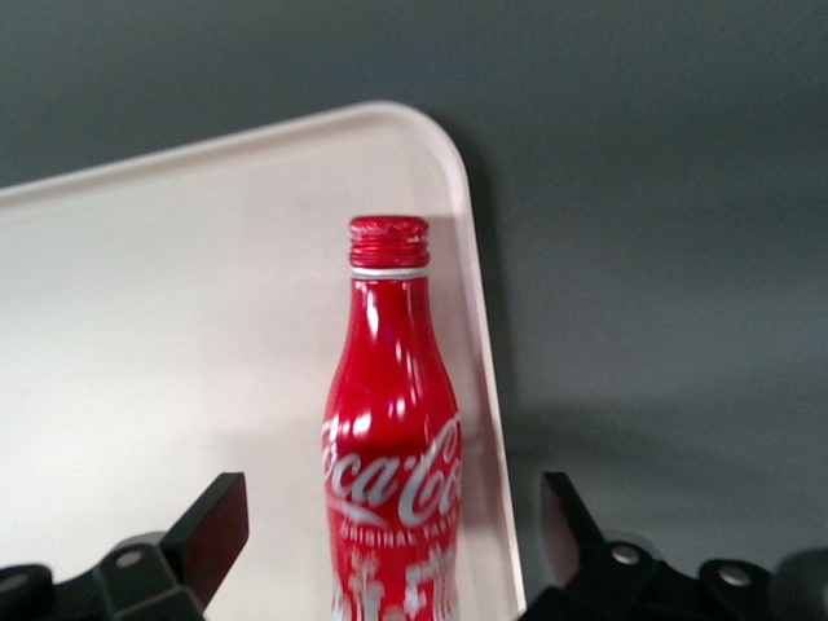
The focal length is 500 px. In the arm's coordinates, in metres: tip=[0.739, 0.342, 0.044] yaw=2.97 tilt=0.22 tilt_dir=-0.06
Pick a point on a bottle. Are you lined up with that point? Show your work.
Bottle: pixel (392, 421)
Where the gripper would land: (399, 463)
Gap right in the image ≈ -0.003 m
Gap up in the image ≈ 0.015 m
Image right, in the arm's axes = (cos(yaw), sin(yaw)) = (cos(2.97), sin(2.97)) = (-0.985, 0.171)
Image up, in the arm's axes = (-sin(yaw), cos(yaw)) = (-0.171, -0.985)
Move = gap right · image right + gap up · image up = -0.003 · (-0.985, 0.171) + 0.015 · (-0.171, -0.985) = (0.000, -0.015) m
Target = tip + move = (0.739, 0.342) + (0.000, -0.015) = (0.739, 0.327) m
Distance to move = √(0.000² + (-0.015)²) = 0.015 m
Lined up (within 0.02 m)? 0.015 < 0.02, so yes
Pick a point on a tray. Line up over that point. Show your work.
Tray: pixel (174, 281)
Where the gripper would land: (399, 463)
Gap right in the image ≈ -0.124 m
Gap up in the image ≈ 0.058 m
Image right, in the arm's axes = (cos(yaw), sin(yaw)) = (cos(2.97), sin(2.97)) = (-0.985, 0.171)
Image up, in the arm's axes = (-sin(yaw), cos(yaw)) = (-0.171, -0.985)
Move = gap right · image right + gap up · image up = -0.124 · (-0.985, 0.171) + 0.058 · (-0.171, -0.985) = (0.112, -0.078) m
Target = tip + move = (0.739, 0.342) + (0.112, -0.078) = (0.851, 0.264) m
Distance to move = √(0.112² + (-0.078)²) = 0.136 m
Lined up already (within 0.02 m)? 0.136 ≥ 0.02, so no
